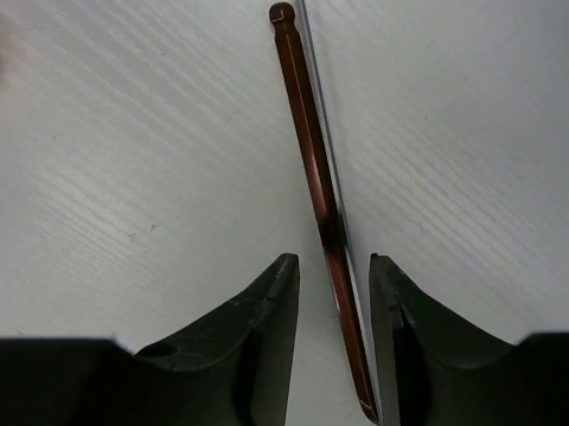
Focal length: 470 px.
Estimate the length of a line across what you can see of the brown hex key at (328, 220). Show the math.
Real size ≈ 15.9 cm
Endpoints: (279, 4), (376, 424)
Size in pixels = sqrt((376 - 279)^2 + (424 - 4)^2) = 431 px
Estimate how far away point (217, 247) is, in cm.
16.2
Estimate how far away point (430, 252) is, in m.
0.172
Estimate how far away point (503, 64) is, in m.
0.159
